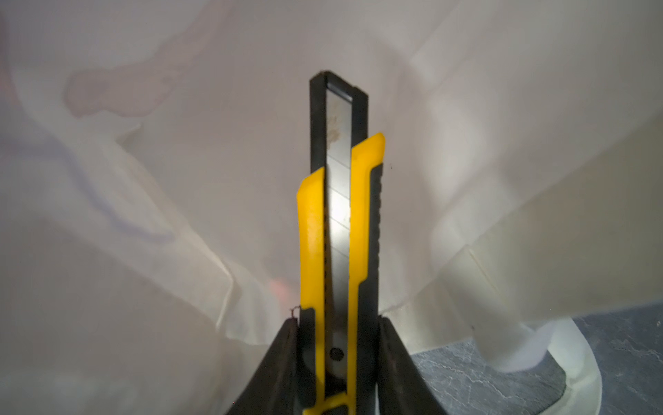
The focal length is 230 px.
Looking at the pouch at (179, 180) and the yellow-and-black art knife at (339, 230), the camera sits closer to the yellow-and-black art knife.
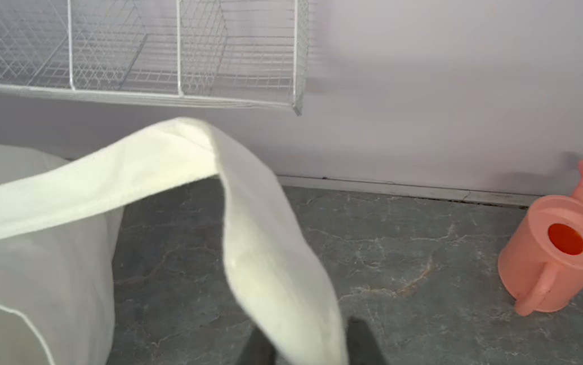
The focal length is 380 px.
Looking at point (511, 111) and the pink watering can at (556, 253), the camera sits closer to the pink watering can at (556, 253).
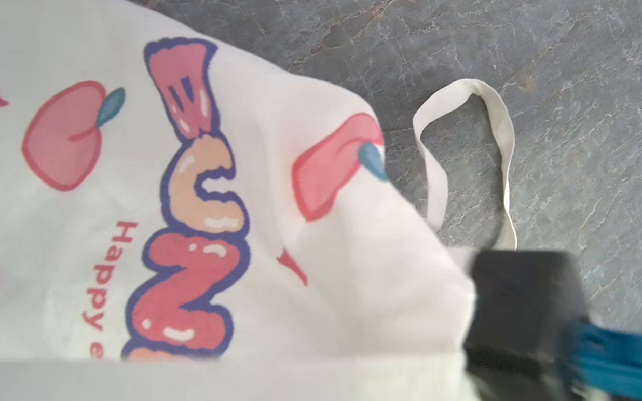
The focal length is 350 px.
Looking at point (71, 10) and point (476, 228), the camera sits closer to point (71, 10).
